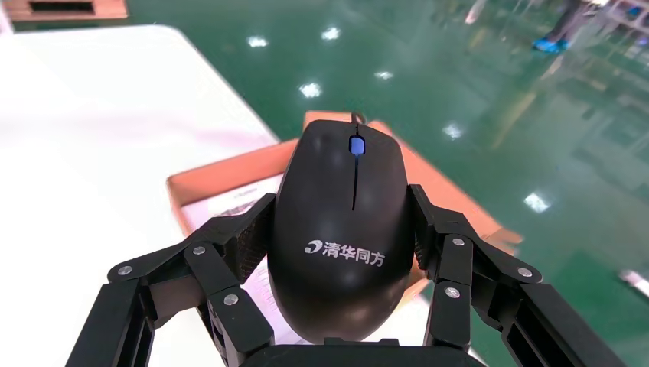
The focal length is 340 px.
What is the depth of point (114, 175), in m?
0.411
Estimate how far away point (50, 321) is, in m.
0.289
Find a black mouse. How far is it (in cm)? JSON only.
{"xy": [341, 248], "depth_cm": 12.0}
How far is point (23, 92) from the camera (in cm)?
46.6
